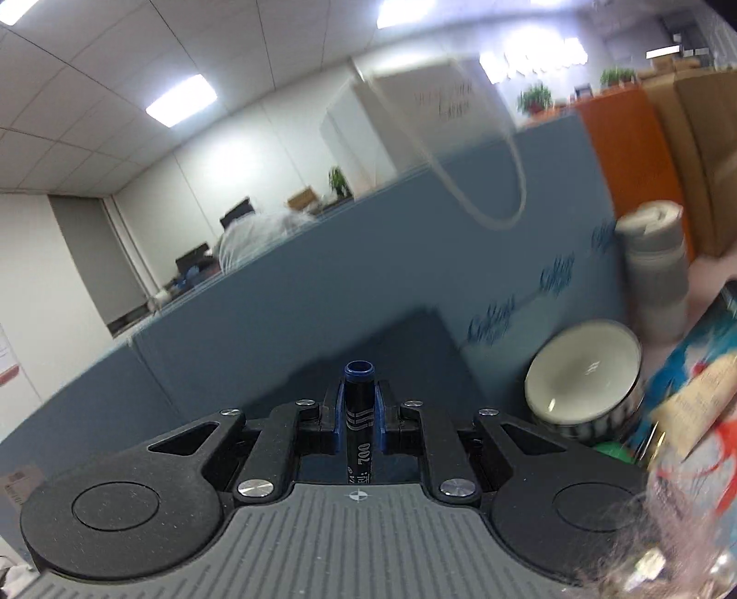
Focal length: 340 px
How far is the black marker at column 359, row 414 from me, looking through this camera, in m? 0.108
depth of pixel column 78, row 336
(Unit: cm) 210.4
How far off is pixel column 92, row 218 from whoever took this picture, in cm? 282.9
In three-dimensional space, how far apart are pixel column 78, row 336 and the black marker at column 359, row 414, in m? 3.010
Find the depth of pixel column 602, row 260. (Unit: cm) 28.4
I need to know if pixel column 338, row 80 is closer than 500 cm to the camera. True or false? True.
